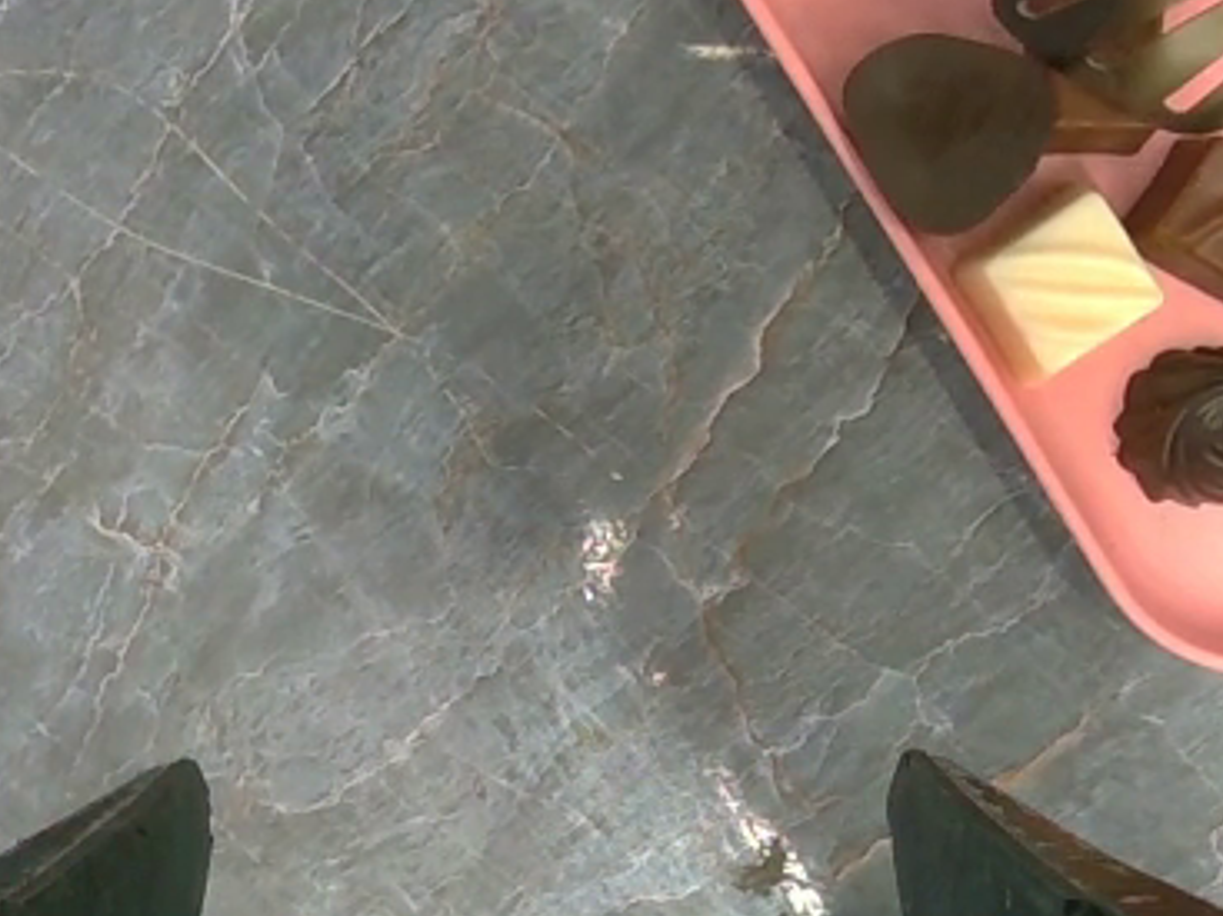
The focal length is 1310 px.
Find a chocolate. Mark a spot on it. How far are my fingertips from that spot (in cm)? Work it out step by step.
Where the fingertips would meet: at (547, 788), depth ≈ 14.9 cm
Chocolate: at (1204, 428), depth ≈ 22.4 cm
Forward = object depth - fingertip depth = 22.4 - 14.9 = 7.5 cm
Right of the fingertips ≈ 11.2 cm
Down from the fingertips ≈ -5.2 cm
Distance = sqrt(forward^2 + right^2 + down^2) = sqrt(7.5^2 + 11.2^2 + (-5.2)^2) = 14.4 cm
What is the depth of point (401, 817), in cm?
27.8
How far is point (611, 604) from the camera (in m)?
0.262
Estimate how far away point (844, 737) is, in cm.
26.1
